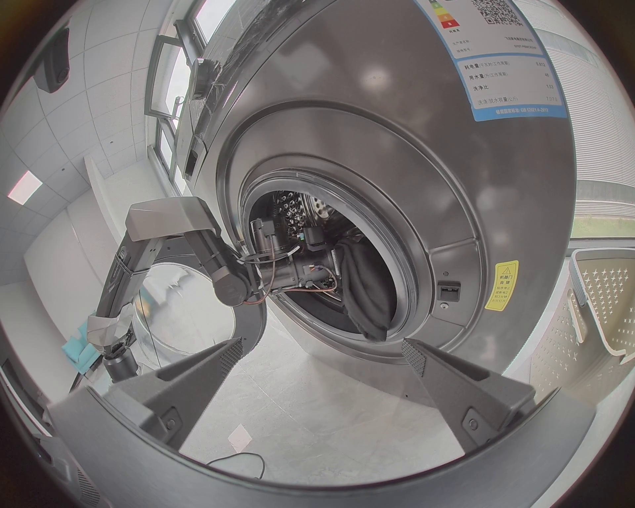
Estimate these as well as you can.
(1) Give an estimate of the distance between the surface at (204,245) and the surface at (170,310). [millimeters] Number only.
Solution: 298
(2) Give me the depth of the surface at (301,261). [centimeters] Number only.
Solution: 25.7
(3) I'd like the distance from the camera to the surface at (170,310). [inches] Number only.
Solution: 13.8
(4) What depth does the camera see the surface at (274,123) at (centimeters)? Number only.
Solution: 13.7
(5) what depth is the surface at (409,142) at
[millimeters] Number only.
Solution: 89
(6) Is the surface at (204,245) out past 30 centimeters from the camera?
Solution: no
